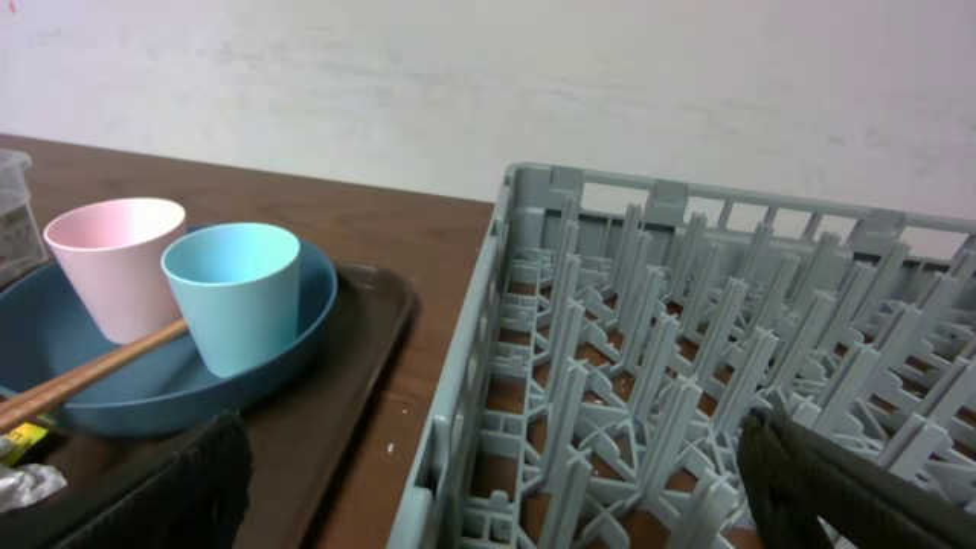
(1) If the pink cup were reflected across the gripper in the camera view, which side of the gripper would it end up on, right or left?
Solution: Right
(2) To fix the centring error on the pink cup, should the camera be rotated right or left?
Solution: Left
